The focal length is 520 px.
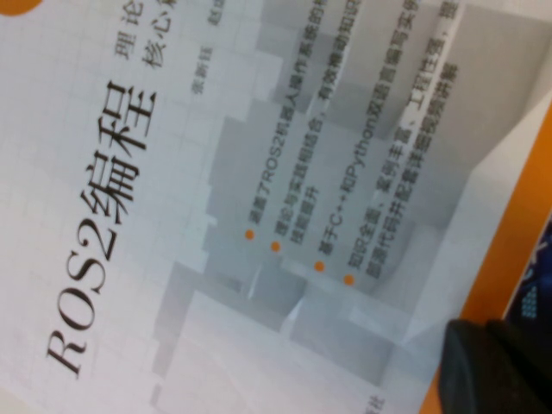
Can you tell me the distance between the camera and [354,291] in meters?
0.13

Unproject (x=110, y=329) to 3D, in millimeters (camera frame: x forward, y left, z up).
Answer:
(160, 50, -34)

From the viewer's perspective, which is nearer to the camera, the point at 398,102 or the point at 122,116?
the point at 398,102

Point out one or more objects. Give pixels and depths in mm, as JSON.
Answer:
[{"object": "cover", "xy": [260, 216], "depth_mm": 136}]

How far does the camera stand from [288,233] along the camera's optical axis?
134mm

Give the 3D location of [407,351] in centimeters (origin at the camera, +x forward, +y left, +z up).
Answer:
(12.7, -3.2, -3.2)

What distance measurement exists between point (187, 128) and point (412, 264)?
0.07 m

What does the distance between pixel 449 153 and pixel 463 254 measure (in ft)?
0.08

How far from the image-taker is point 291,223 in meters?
0.13

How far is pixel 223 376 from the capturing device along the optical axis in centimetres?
14.7

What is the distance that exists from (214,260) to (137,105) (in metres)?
0.05

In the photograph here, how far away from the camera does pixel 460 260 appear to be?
0.395 ft

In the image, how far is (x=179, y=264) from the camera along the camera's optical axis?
148 millimetres

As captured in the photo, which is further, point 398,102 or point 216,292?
point 216,292

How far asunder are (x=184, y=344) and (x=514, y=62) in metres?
0.11

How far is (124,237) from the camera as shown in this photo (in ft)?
0.51

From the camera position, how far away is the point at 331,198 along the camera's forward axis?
0.13 metres
